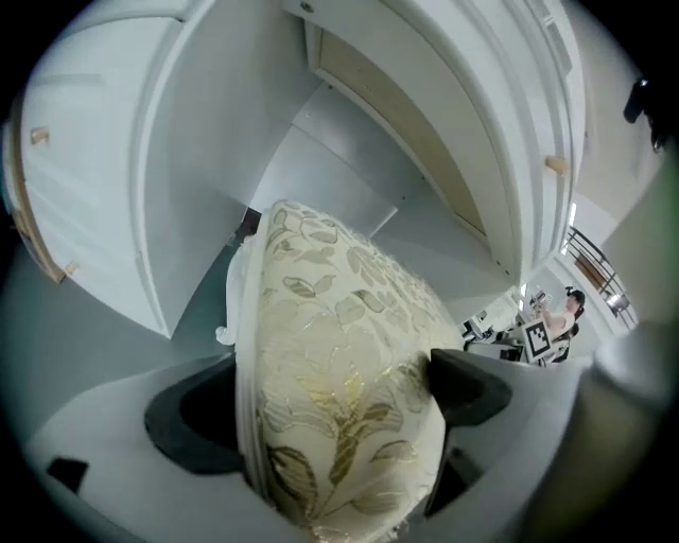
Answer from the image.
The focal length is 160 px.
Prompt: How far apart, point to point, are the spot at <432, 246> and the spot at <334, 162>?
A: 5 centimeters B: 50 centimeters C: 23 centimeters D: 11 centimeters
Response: B

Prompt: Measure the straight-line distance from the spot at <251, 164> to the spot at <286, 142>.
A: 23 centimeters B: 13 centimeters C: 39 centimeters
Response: A

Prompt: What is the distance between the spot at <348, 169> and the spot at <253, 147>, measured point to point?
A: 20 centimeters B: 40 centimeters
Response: B

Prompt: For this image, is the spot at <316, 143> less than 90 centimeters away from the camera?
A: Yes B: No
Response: A

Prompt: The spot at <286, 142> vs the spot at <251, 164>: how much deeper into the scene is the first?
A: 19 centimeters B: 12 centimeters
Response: B

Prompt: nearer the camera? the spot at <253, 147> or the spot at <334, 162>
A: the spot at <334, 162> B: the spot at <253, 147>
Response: B

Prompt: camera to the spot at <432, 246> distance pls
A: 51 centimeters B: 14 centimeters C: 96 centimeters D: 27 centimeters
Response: A

